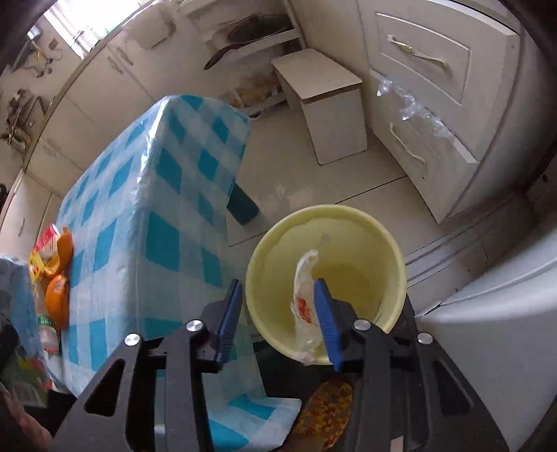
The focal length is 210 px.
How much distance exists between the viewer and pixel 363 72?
1.319ft

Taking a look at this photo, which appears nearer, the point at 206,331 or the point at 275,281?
the point at 206,331

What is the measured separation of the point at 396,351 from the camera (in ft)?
0.208

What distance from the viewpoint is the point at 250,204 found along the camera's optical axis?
0.614m

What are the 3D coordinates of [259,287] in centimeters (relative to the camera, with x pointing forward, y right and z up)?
(29.9, -2.8, -7.7)

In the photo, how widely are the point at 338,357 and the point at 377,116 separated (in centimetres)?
58.6

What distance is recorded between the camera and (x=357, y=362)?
0.063m

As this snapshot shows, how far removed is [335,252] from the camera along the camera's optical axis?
0.363 metres

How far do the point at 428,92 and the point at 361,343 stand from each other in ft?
1.276

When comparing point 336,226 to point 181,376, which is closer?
point 181,376

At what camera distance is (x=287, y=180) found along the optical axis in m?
0.674

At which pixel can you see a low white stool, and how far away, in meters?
(323, 90), 0.422 meters

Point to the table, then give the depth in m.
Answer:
[146, 208], 0.192 m

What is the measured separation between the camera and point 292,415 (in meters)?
0.211

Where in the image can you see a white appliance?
(487, 313)

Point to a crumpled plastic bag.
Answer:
(303,298)

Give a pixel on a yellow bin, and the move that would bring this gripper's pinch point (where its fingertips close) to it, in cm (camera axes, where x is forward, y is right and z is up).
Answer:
[348, 212], offset (15.9, 9.6, 6.6)

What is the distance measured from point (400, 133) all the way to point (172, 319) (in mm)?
542

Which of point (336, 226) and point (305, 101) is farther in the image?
point (305, 101)

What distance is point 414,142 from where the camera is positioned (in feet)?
1.162

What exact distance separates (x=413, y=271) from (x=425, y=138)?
314 millimetres

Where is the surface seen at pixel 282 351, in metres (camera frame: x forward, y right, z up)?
(0.242, 0.005, -0.150)
